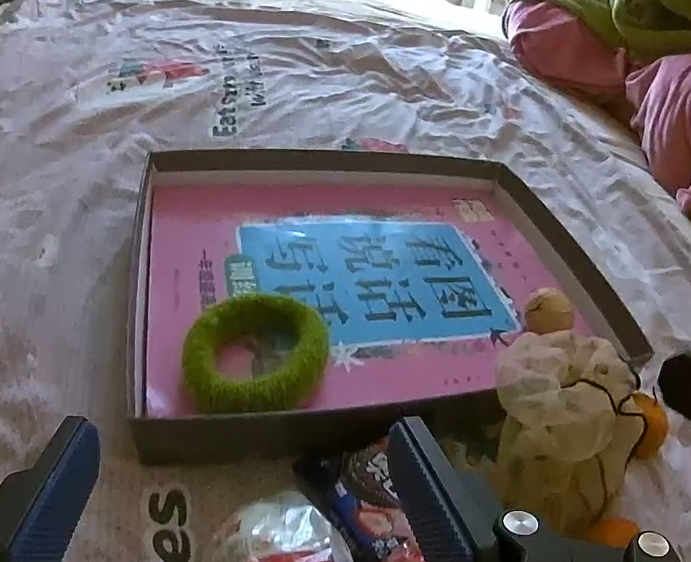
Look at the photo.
Question: What depth would a depth sensor at the camera report for the surface at x=509, y=44? I need it in inches.
Answer: 38.1

Question: Give an estimate of the distance between the surface at x=513, y=290 and the surface at x=75, y=385. I need it in inches.
Answer: 11.2

Question: What's the z-distance of the surface at x=75, y=385 from the camera? I need it in inches.
Answer: 8.3

Question: depth from camera for the surface at x=323, y=364
I need it in inches.
Answer: 9.3

Question: What is the distance between the camera and the surface at x=226, y=293? I need it in inches.
Answer: 11.1

Question: Which is nearer to the camera, would you say: the surface at x=514, y=147 or the surface at x=470, y=230?
Answer: surface at x=470, y=230

Question: Would the surface at x=513, y=290 be more than 6 inches from the camera in this shot?
Answer: Yes.

